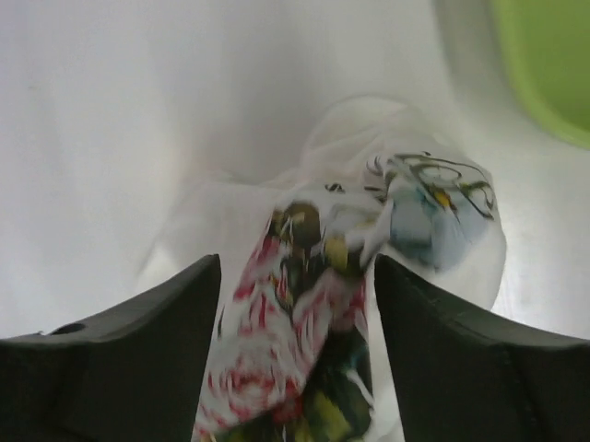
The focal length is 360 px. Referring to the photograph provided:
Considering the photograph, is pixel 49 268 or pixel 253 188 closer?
pixel 253 188

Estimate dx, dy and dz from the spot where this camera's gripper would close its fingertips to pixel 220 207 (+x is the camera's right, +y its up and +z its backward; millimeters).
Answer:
(-70, 28, -187)

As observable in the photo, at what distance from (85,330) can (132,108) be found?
33.3 centimetres

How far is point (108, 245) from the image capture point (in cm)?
37.8

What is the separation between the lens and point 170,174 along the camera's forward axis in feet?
1.149

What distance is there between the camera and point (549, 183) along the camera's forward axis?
0.266 metres

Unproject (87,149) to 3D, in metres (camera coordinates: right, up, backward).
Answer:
(-0.218, 0.072, -0.375)

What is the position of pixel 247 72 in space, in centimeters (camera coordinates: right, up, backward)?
(-4.4, 13.0, -32.2)

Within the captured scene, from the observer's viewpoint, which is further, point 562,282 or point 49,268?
point 49,268

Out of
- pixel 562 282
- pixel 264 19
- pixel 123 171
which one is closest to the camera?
pixel 562 282

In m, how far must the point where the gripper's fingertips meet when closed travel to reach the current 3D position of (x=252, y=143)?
0.199

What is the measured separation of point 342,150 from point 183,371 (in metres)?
0.233

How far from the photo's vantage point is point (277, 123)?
0.318 metres

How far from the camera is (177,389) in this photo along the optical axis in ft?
0.321

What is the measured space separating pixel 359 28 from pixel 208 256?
24.3 cm

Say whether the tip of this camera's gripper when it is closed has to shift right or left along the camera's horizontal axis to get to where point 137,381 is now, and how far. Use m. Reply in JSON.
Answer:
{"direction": "left", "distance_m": 0.032}

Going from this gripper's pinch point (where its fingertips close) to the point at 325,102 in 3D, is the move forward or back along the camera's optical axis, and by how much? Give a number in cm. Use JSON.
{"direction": "forward", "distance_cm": 15.6}

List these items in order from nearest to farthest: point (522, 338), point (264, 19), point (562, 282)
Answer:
1. point (522, 338)
2. point (562, 282)
3. point (264, 19)

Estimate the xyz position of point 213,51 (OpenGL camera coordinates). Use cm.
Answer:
(-7.6, 15.3, -32.9)

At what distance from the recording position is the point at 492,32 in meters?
0.267

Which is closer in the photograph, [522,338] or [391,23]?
[522,338]

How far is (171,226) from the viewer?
0.354m

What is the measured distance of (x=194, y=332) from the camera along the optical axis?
11.3 cm

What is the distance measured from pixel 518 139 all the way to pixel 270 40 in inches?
8.51

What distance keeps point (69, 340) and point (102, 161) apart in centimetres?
35.4

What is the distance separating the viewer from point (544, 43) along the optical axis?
25.3cm

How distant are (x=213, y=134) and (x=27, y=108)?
0.741 feet
